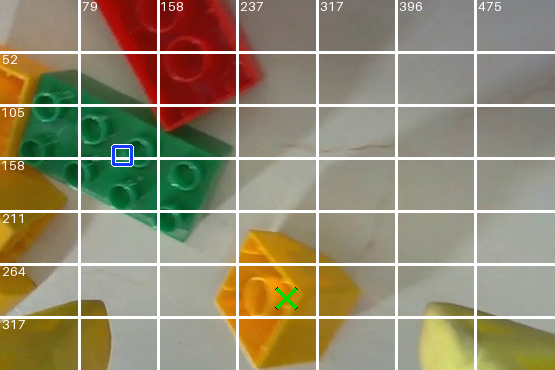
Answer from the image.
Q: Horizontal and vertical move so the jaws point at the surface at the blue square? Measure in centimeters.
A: For a straight-on approach to the surface at the blue square, shift the end effector 4.5 cm left and 0.5 cm up.
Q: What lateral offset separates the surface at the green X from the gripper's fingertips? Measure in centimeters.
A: I need to move sideways to line up with the surface at the green X, and the move is 0.7 cm right.
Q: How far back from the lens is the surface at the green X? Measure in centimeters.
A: Measured from the camera, the surface at the green X is 14.9 cm away.
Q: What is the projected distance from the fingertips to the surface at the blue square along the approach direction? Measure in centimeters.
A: The remaining forward travel before the fingers are even with the surface at the blue square is 6.3 cm.
